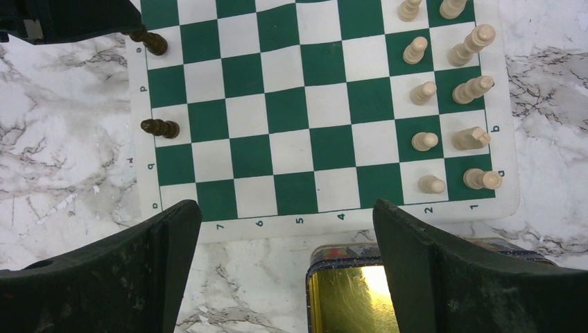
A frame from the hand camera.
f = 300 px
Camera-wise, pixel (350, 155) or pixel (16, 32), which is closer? pixel (16, 32)
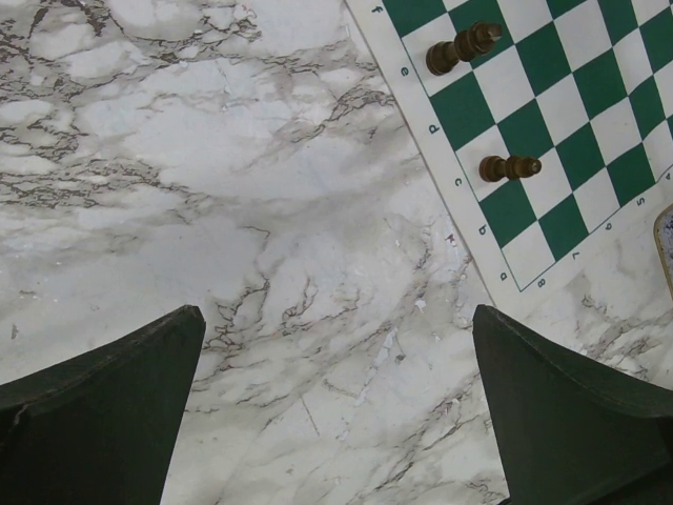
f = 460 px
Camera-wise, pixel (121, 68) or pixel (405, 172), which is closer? pixel (121, 68)
